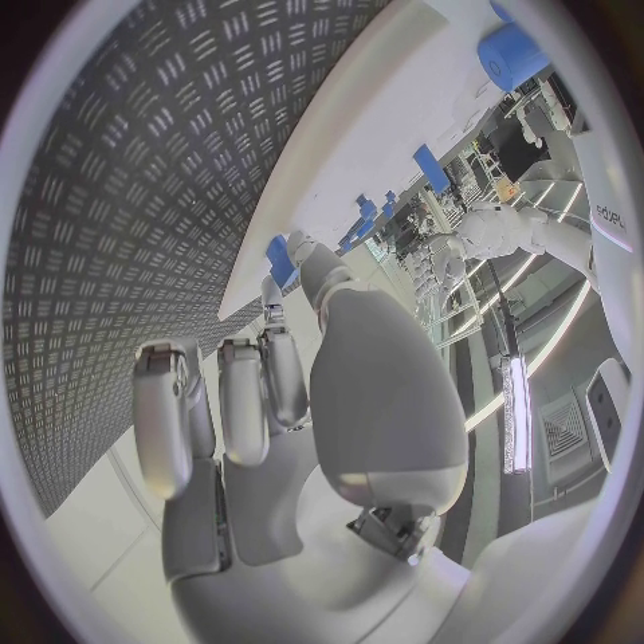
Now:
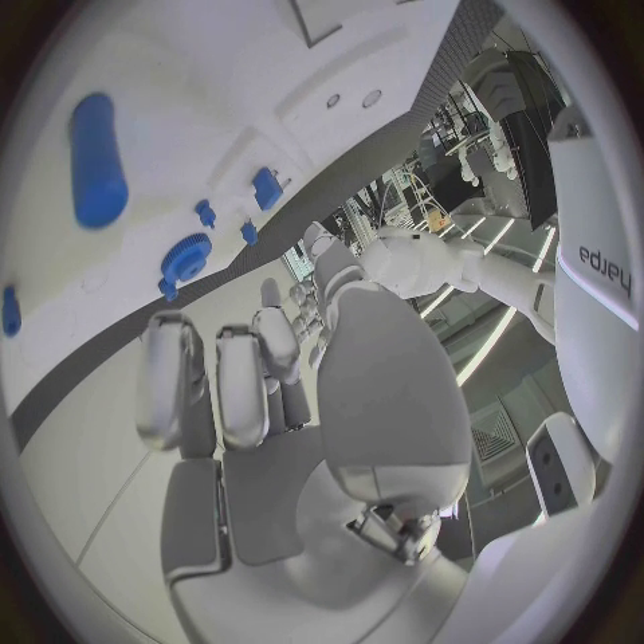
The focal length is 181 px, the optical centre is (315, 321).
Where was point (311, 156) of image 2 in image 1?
hidden
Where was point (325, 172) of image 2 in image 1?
hidden
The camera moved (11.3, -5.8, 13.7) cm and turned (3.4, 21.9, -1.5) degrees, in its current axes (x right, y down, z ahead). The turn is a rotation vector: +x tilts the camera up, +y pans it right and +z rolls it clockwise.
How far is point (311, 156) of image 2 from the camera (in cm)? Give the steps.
Same point in image 1: hidden, so can't triangulate
Depth ≈ 17.9 cm
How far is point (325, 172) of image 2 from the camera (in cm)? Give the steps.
Same point in image 1: hidden, so can't triangulate
Depth ≈ 26.2 cm
